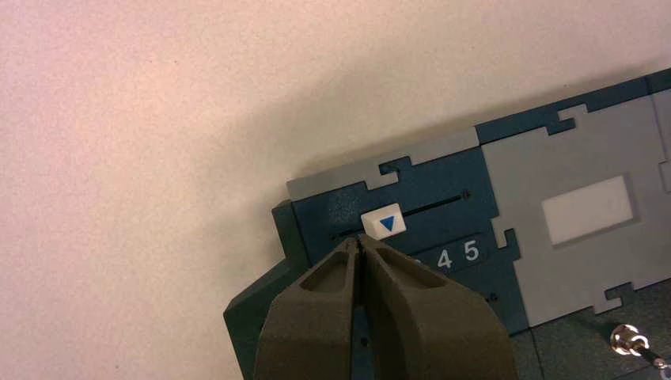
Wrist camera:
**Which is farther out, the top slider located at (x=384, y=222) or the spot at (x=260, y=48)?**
spot at (x=260, y=48)

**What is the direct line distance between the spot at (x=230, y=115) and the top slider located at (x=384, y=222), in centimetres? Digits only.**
14.9

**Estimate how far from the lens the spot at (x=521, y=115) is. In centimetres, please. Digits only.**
17.5

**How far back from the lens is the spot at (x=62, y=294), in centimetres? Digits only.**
23.9

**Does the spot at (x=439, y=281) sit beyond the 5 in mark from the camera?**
No

